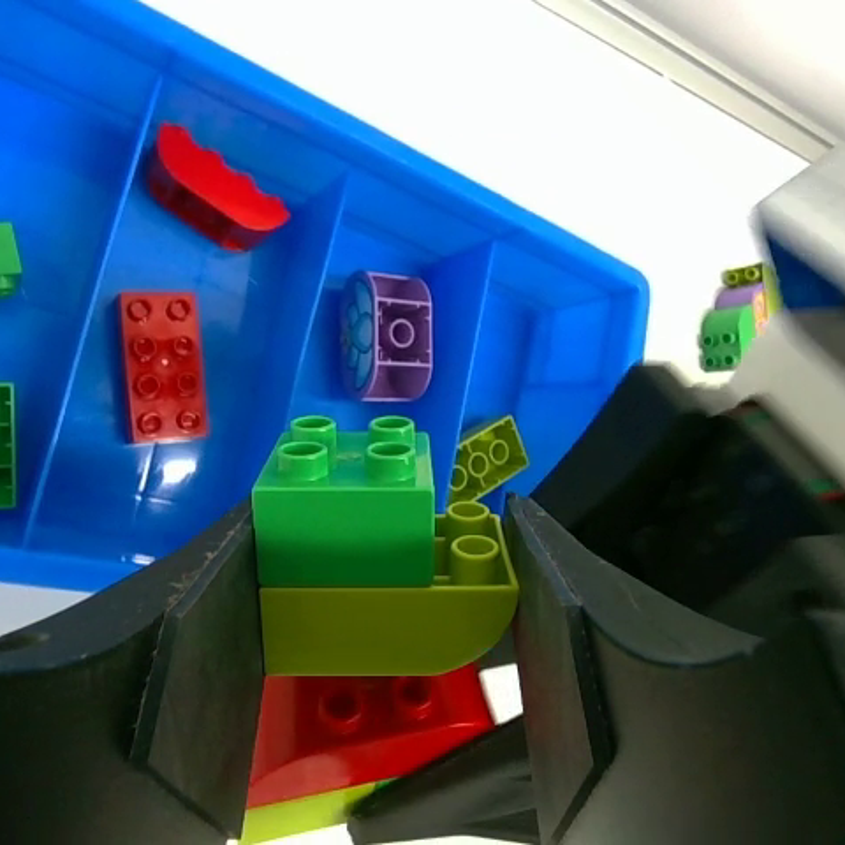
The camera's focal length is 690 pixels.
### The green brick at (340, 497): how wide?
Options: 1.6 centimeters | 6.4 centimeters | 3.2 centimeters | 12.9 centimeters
3.2 centimeters

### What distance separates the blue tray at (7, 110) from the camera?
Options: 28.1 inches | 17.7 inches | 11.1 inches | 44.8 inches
11.1 inches

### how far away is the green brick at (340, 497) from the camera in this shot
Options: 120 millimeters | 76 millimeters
120 millimeters

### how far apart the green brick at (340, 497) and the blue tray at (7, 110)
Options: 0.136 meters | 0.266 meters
0.266 meters

